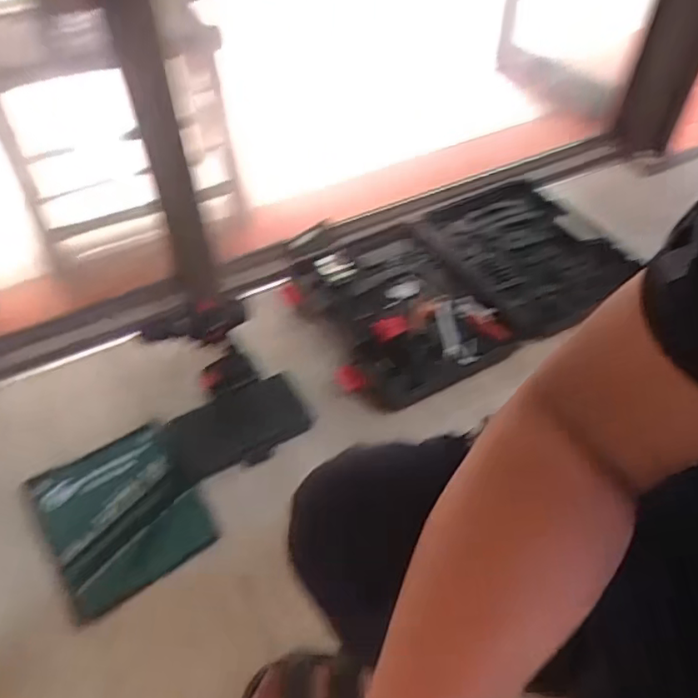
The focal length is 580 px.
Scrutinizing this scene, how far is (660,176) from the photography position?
1449 mm

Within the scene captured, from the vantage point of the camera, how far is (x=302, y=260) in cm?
118.2

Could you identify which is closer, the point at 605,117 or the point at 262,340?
the point at 262,340

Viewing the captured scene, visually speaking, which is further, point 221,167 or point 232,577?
point 221,167

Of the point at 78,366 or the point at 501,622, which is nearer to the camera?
the point at 501,622

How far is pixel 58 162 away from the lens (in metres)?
1.274

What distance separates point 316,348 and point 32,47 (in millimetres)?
688

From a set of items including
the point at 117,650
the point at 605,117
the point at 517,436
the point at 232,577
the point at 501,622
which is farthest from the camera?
the point at 605,117

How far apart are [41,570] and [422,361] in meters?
0.679

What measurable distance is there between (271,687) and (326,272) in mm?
722

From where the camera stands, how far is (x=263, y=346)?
41.25 inches

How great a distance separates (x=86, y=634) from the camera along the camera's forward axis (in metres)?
0.775

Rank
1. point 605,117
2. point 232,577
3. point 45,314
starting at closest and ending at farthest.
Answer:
point 232,577
point 45,314
point 605,117

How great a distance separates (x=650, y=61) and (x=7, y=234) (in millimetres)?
1608

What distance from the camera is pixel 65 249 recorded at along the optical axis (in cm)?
120.6

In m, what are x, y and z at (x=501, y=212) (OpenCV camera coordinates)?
(0.341, -0.304, 1.296)

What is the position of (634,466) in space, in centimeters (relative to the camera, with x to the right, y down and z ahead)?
(15.0, 6.2, 30.9)

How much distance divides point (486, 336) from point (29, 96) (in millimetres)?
1006

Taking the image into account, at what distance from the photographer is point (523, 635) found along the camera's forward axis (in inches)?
11.18

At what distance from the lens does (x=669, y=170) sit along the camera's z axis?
145.3 centimetres

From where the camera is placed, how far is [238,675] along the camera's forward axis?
74.0 cm

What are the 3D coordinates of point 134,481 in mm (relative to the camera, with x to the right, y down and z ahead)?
(-335, 207, 904)

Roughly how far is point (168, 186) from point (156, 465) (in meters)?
0.493
